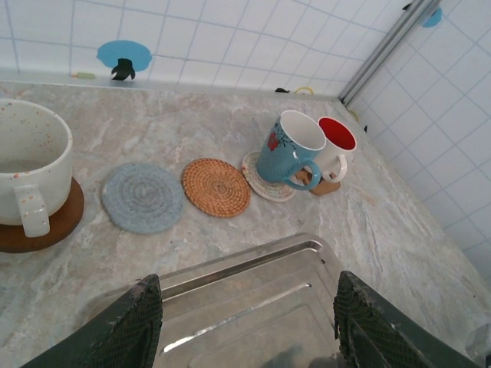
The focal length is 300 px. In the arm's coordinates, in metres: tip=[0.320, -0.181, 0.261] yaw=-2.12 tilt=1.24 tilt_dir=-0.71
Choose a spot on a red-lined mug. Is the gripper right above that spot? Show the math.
Red-lined mug: pixel (334, 146)
Going straight down, the gripper lands: below the image
Offset right in the image ≈ 0.237 m
Offset up in the image ≈ 0.347 m
Image right, in the arm's axes = (cos(yaw), sin(yaw)) = (cos(-2.12), sin(-2.12)) = (-0.522, -0.853)
Image up, in the arm's axes = (-sin(yaw), cos(yaw)) = (0.853, -0.522)
Move = offset right * image right + offset up * image up = 0.237 * (-0.522, -0.853) + 0.347 * (0.853, -0.522) = (0.172, -0.383) m
New position = tip + move = (0.320, -0.181) + (0.172, -0.383) = (0.492, -0.564) m
Distance to move = sqrt(0.172^2 + (-0.383)^2) = 0.420 m
Lined up (within 0.02 m)? 0.420 >= 0.02, so no
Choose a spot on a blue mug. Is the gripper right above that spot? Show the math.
Blue mug: pixel (288, 149)
Going straight down, the gripper lands: below the image
Offset right in the image ≈ 0.138 m
Offset up in the image ≈ 0.287 m
Image right, in the arm's axes = (cos(yaw), sin(yaw)) = (cos(-2.12), sin(-2.12)) = (-0.522, -0.853)
Image up, in the arm's axes = (-sin(yaw), cos(yaw)) = (0.853, -0.522)
Move = offset right * image right + offset up * image up = 0.138 * (-0.522, -0.853) + 0.287 * (0.853, -0.522) = (0.173, -0.268) m
New position = tip + move = (0.320, -0.181) + (0.173, -0.268) = (0.493, -0.449) m
Distance to move = sqrt(0.173^2 + (-0.268)^2) = 0.319 m
Lined up (within 0.02 m)? 0.319 >= 0.02, so no
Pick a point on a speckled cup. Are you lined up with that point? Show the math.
Speckled cup: pixel (28, 165)
Going straight down, the gripper lands: below the image
Offset right in the image ≈ -0.164 m
Offset up in the image ≈ 0.201 m
Image right, in the arm's axes = (cos(yaw), sin(yaw)) = (cos(-2.12), sin(-2.12)) = (-0.522, -0.853)
Image up, in the arm's axes = (-sin(yaw), cos(yaw)) = (0.853, -0.522)
Move = offset right * image right + offset up * image up = -0.164 * (-0.522, -0.853) + 0.201 * (0.853, -0.522) = (0.257, 0.035) m
New position = tip + move = (0.320, -0.181) + (0.257, 0.035) = (0.577, -0.146) m
Distance to move = sqrt(0.257^2 + 0.035^2) = 0.259 m
Lined up (within 0.02 m)? 0.259 >= 0.02, so no
